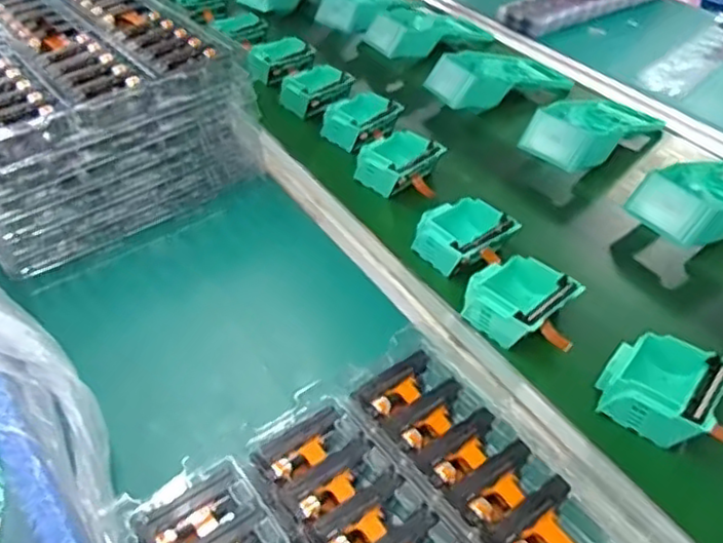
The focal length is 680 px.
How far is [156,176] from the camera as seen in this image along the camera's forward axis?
0.66 meters

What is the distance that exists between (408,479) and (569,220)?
1.270 ft

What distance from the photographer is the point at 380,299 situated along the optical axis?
62.3cm

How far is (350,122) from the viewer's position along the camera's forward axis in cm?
79.1

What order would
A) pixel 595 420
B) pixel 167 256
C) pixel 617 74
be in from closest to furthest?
pixel 595 420, pixel 167 256, pixel 617 74

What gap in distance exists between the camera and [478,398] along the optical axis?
48.1 cm

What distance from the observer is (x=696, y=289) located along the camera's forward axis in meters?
0.64

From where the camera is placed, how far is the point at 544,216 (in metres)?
0.72

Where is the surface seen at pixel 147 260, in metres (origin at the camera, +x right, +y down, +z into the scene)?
(-0.212, -0.011, 0.667)

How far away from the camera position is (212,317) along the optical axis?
2.007ft

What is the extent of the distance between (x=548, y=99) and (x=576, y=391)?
0.41 meters

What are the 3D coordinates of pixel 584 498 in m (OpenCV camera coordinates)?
(0.143, 0.146, 0.438)

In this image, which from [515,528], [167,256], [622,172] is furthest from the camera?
[622,172]

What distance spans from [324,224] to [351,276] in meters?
0.08

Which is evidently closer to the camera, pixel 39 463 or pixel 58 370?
pixel 39 463

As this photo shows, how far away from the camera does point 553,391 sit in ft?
1.84

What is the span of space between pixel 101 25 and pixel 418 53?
43.6cm

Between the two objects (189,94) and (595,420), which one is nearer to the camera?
(595,420)

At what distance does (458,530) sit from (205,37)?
1.788ft

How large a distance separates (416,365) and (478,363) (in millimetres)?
74

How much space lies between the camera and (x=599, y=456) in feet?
1.59

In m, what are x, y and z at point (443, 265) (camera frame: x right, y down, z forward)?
(0.076, -0.005, 0.639)

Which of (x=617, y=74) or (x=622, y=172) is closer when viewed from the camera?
(x=622, y=172)
